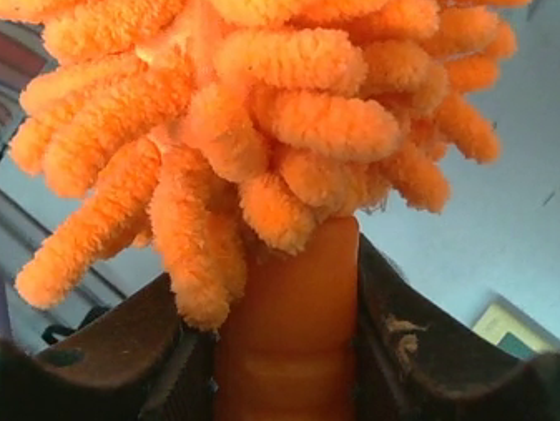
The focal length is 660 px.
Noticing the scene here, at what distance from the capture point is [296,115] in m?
0.087

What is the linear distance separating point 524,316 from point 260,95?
345 millimetres

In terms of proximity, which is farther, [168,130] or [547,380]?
[168,130]

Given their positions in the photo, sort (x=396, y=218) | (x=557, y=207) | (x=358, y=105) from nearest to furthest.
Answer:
(x=358, y=105) → (x=557, y=207) → (x=396, y=218)

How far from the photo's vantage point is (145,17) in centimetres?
9.2

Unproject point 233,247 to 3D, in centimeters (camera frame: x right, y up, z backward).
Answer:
(-0.7, -0.5, -9.7)

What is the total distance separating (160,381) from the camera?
0.232 feet

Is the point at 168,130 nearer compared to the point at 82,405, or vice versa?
the point at 82,405

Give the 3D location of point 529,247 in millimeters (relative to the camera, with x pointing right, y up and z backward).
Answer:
(153, -22, -401)

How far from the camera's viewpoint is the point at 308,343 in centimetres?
10.3

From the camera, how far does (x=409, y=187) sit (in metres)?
0.108

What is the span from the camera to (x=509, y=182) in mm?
411

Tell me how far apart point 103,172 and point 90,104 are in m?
0.011

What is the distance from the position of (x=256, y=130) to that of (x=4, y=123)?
0.575 m

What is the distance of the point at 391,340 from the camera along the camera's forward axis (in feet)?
0.279

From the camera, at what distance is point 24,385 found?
0.041m

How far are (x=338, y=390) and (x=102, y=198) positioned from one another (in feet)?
0.154

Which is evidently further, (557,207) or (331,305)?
(557,207)

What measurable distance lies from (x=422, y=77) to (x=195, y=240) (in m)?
0.040

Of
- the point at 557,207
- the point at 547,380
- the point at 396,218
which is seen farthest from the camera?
the point at 396,218

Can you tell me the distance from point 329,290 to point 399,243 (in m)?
0.331

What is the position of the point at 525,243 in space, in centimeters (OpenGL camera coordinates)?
(15.1, -2.0, -40.2)

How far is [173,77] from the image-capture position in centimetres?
9.3
